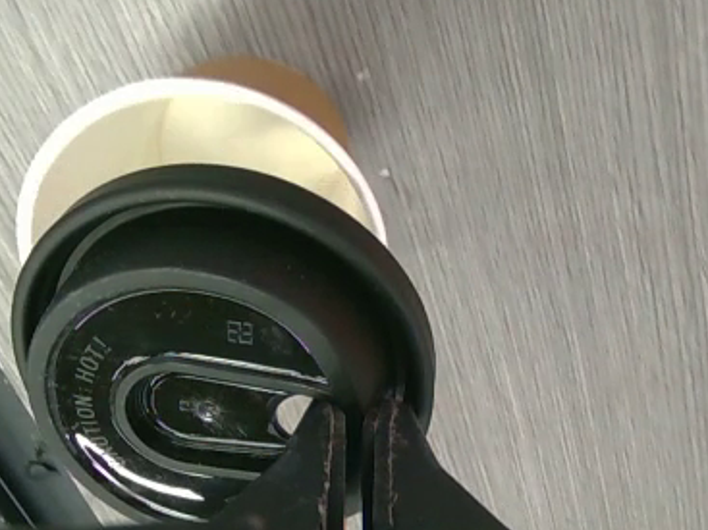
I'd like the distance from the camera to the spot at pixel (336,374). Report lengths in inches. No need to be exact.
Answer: approximately 5 inches
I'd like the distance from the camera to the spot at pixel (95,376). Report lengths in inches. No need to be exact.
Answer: approximately 5 inches
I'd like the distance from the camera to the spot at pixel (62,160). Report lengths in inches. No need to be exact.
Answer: approximately 7 inches
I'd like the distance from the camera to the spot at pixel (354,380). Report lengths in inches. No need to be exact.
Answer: approximately 5 inches
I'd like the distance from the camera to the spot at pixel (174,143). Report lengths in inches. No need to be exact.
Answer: approximately 9 inches
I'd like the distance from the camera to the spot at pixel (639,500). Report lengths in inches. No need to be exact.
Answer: approximately 13 inches
